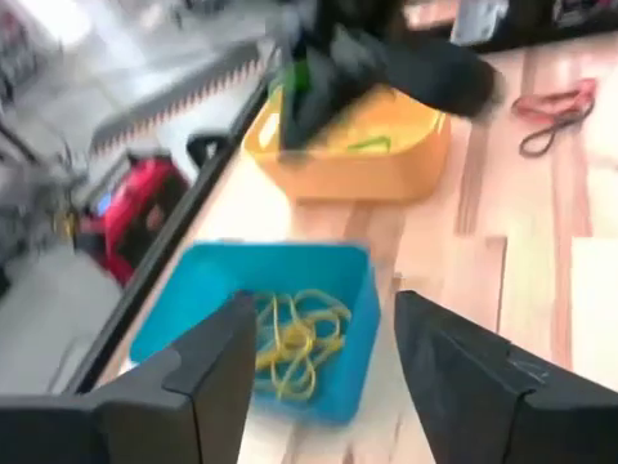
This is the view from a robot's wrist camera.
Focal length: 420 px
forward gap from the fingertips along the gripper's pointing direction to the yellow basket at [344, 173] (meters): 0.292
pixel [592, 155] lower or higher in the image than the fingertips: higher
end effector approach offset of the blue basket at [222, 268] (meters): 0.275
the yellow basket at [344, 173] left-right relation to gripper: right
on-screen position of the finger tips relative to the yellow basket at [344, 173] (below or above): below
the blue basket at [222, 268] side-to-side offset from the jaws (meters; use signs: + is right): -0.077
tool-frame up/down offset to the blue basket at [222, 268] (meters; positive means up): -0.114
